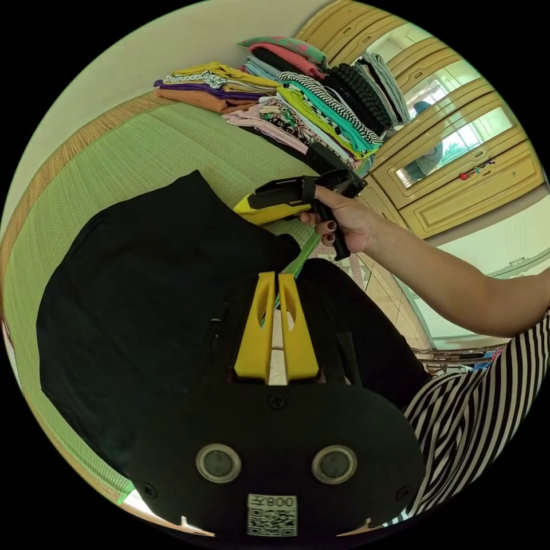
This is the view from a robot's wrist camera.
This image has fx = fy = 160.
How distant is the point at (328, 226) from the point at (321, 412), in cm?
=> 21.9 cm
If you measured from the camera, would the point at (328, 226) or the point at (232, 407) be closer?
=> the point at (232, 407)
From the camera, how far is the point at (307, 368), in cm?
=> 6.3 cm
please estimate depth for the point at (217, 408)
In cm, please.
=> 4.3 cm
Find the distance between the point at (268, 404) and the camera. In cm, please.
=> 4.6 cm
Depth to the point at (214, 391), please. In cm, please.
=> 4.9 cm
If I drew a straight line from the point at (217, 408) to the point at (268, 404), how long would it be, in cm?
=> 1.8 cm
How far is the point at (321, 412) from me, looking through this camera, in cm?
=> 4.3 cm
